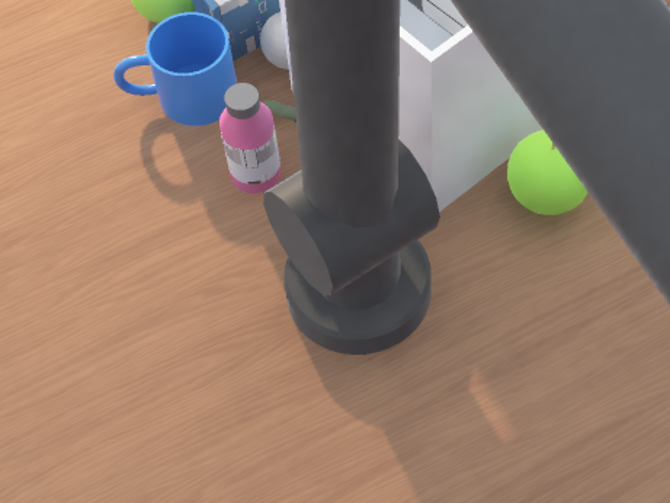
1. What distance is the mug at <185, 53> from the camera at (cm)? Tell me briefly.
137 centimetres.
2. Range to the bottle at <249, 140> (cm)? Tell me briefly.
123 centimetres or so.
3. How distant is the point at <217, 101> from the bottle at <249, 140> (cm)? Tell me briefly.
Around 11 centimetres.
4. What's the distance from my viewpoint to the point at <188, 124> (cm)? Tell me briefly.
I'd say 135 centimetres.
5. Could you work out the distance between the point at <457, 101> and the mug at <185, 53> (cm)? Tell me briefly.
Roughly 33 centimetres in a straight line.
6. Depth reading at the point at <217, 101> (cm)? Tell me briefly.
It's 133 centimetres away.
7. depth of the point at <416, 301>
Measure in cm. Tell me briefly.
It's about 119 centimetres away.
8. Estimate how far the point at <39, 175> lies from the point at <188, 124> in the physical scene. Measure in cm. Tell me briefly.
approx 15 centimetres
